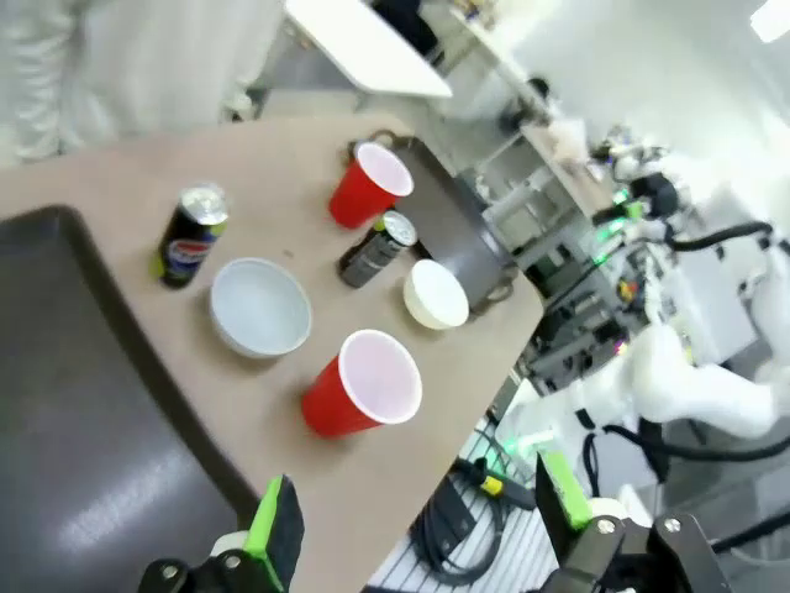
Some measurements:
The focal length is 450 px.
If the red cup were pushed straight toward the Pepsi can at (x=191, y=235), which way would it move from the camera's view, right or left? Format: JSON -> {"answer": "left"}
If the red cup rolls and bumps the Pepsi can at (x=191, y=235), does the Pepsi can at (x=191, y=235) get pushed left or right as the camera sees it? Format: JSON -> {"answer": "left"}
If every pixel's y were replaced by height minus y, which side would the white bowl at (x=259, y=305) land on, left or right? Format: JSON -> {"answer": "left"}
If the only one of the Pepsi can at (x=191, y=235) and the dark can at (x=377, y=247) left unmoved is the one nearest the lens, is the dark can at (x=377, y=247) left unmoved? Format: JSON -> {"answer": "no"}
